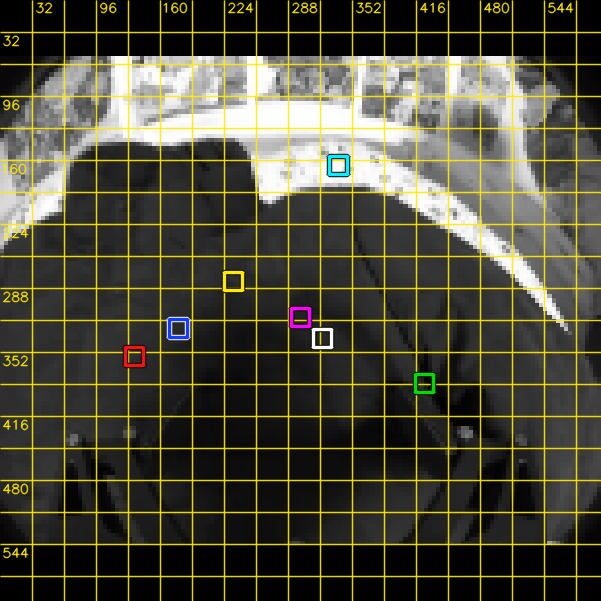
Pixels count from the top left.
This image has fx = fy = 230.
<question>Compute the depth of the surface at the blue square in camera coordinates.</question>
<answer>149 millimeters from the camera.</answer>
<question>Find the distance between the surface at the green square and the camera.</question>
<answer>Close to 106 millimeters.</answer>
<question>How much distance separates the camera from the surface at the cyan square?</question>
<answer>Somewhere near 279 millimeters.</answer>
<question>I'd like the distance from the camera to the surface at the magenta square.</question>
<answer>About 138 millimeters from the camera.</answer>
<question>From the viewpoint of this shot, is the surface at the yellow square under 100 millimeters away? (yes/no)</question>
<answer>no</answer>
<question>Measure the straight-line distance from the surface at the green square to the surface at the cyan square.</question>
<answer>Approximately 307 millimeters.</answer>
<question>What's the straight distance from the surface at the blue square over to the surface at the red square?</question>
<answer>It's about 39 millimeters.</answer>
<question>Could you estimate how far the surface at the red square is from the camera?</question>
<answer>131 millimeters, roughly.</answer>
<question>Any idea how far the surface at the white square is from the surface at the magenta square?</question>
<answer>~19 millimeters</answer>
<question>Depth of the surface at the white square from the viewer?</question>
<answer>Its depth is about 128 millimeters.</answer>
